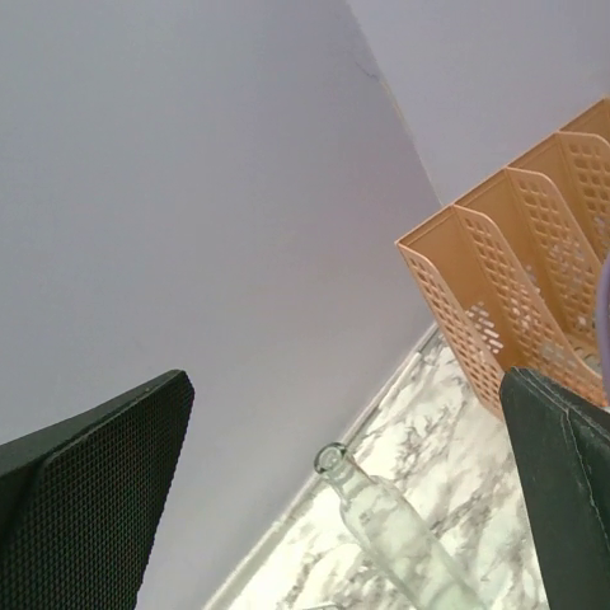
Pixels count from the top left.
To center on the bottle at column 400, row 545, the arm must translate right.
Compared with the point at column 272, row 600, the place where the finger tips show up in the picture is higher.
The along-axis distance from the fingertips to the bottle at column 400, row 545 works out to 6 cm.
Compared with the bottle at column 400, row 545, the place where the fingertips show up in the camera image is higher.
